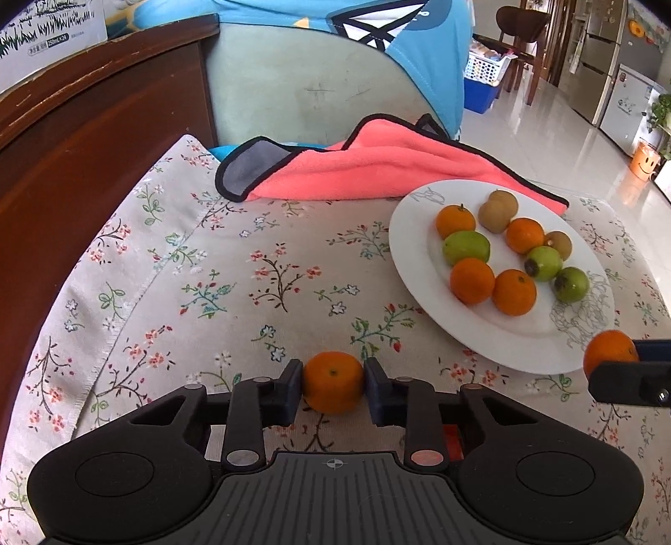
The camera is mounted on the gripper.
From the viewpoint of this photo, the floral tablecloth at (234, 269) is 221 mm away.
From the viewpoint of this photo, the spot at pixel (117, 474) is 43 mm away.
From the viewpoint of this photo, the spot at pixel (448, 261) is 212 mm away.
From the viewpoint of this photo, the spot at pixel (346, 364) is 141 mm away.
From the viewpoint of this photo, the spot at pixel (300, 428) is 147 mm away.
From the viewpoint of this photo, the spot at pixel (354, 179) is 276 mm away.
